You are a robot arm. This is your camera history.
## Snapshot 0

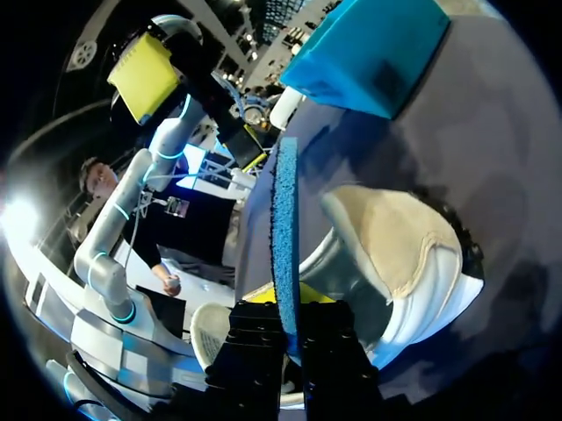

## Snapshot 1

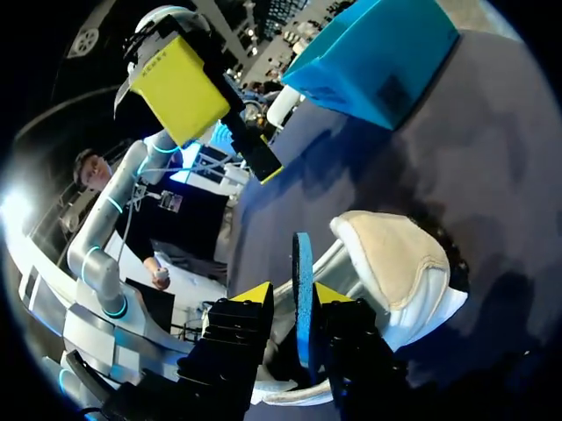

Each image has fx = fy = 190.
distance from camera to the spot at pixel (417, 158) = 0.6 feet
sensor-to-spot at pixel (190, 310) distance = 7.7 feet
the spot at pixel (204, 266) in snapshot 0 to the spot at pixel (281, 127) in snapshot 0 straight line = 8.1 feet
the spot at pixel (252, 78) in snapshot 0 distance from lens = 16.8 feet
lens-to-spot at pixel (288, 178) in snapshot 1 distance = 1.5 feet
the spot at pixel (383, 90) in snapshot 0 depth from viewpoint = 0.6 feet
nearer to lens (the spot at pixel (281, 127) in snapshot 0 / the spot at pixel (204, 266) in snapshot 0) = The spot at pixel (281, 127) in snapshot 0
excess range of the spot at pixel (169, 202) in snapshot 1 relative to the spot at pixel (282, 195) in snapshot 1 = 0.9 feet
